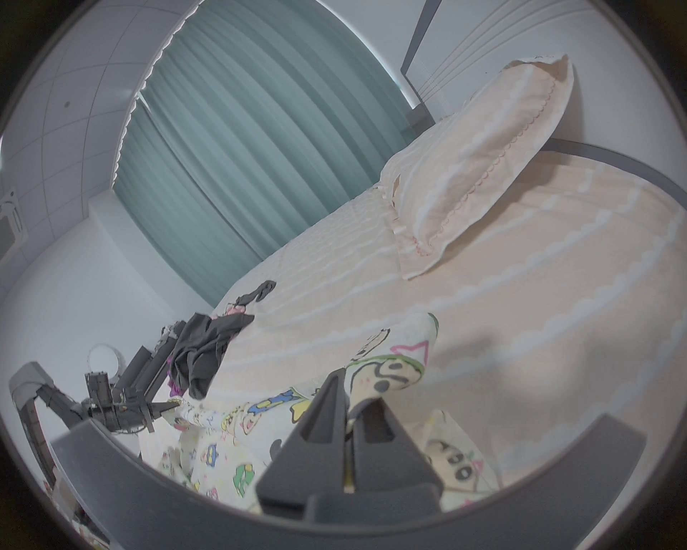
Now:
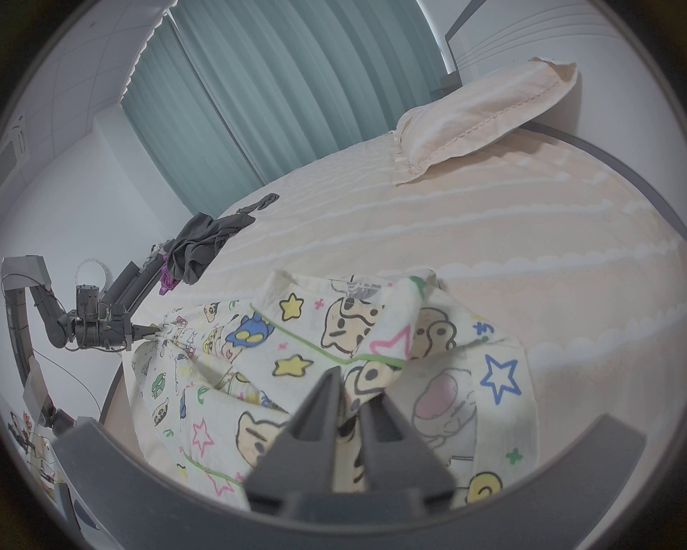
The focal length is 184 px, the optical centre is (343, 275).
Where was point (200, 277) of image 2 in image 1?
[206, 392]
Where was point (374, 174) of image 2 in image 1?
[375, 259]
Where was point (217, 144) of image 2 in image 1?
[210, 224]
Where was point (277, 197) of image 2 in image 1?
[274, 284]
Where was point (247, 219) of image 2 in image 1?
[245, 319]
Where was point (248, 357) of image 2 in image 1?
moved
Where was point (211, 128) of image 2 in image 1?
[201, 210]
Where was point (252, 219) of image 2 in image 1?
[251, 318]
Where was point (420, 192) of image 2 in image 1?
[444, 292]
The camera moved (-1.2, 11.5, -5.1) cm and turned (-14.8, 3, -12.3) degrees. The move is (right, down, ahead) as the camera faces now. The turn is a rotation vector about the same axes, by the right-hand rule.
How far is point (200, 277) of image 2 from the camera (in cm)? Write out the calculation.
In image 1: (206, 392)
Lens distortion: too large to triangulate
Depth: about 42.5 cm
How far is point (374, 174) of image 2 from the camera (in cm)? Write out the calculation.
In image 1: (375, 259)
Lens distortion: too large to triangulate
Depth: about 36.6 cm
